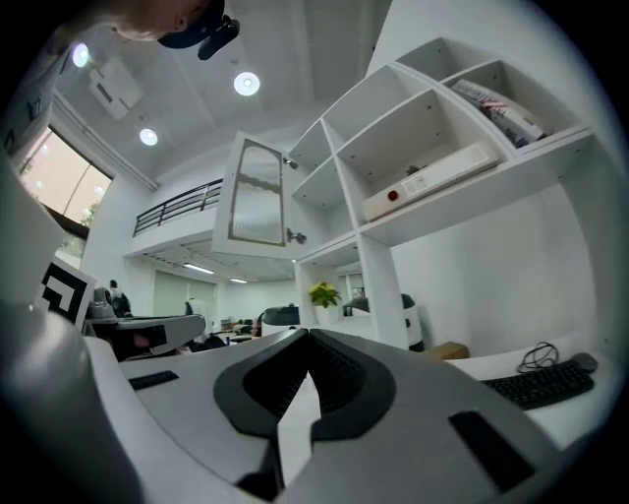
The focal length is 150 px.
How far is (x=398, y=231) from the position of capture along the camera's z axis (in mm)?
382

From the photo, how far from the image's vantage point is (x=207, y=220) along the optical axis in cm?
224.3

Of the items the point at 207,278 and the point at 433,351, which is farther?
the point at 207,278

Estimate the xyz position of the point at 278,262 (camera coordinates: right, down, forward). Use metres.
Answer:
(-1.016, 0.170, 4.580)

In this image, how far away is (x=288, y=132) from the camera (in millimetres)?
2842

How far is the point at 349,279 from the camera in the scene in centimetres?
651.0

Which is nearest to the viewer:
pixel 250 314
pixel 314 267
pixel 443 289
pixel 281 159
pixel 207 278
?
pixel 314 267

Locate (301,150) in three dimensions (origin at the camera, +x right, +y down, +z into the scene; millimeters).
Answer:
(-56, -601, 732)

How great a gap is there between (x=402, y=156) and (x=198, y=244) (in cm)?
387.1

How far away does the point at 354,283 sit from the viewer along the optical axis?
21.200 feet

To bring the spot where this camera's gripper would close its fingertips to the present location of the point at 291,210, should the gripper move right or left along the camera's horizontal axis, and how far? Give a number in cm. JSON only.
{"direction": "left", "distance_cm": 8.0}

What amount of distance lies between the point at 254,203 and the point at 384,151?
1.729ft

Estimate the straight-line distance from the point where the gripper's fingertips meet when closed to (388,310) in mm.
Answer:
351

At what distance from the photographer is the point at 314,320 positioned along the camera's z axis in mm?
520

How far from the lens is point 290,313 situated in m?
1.000

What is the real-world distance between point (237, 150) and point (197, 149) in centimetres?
415.9

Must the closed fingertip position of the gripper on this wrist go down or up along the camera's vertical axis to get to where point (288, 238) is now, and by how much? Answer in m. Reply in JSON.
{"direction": "up", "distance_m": 0.124}

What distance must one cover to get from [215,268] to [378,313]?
5.189m

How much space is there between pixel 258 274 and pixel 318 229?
5.240m

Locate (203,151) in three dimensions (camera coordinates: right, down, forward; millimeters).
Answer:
(-2721, -2688, 2819)

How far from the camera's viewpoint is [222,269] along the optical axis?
15.079 ft

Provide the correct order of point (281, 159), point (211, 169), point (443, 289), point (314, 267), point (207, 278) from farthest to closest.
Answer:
point (207, 278)
point (211, 169)
point (443, 289)
point (281, 159)
point (314, 267)

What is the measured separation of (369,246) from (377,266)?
6.0 centimetres

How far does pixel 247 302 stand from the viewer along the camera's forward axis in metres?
5.753

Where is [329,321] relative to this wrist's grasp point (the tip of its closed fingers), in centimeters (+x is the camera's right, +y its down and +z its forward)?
(7.0, 16.5, 37.2)

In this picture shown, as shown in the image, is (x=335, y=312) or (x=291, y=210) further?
(x=291, y=210)

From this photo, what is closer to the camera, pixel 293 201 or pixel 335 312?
pixel 335 312
